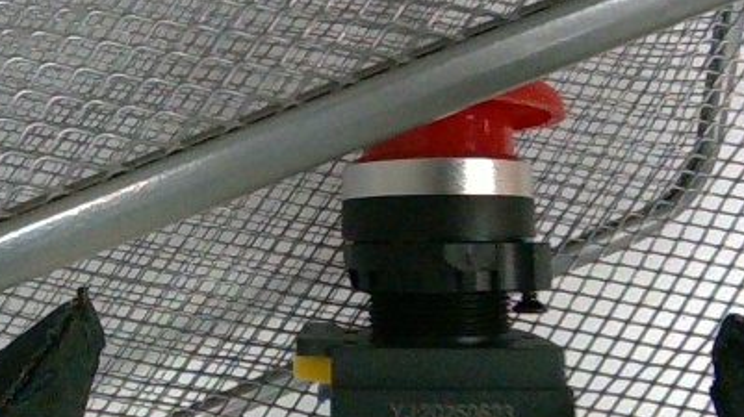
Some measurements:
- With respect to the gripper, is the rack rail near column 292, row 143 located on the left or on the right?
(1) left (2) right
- 1
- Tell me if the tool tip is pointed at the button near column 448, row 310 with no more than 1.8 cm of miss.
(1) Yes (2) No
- 1
